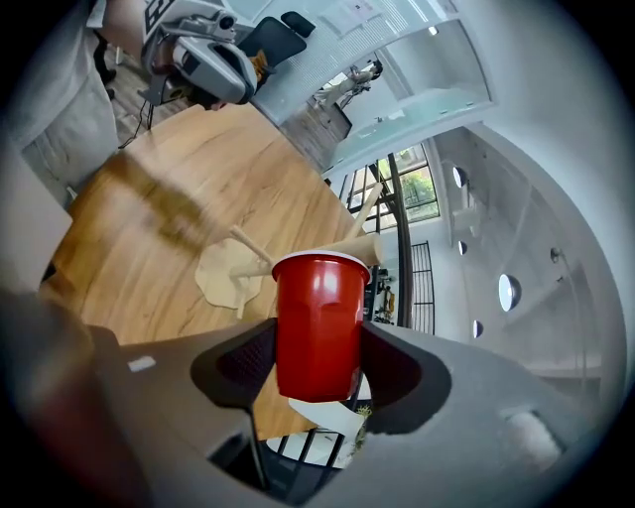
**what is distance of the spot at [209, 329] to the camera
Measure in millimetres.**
255

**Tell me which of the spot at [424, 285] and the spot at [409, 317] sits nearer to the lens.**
spot at [409, 317]

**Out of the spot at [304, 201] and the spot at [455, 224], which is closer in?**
spot at [304, 201]

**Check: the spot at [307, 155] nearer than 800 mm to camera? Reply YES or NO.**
NO.

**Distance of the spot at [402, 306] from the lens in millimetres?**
708

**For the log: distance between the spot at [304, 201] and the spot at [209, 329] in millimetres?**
485

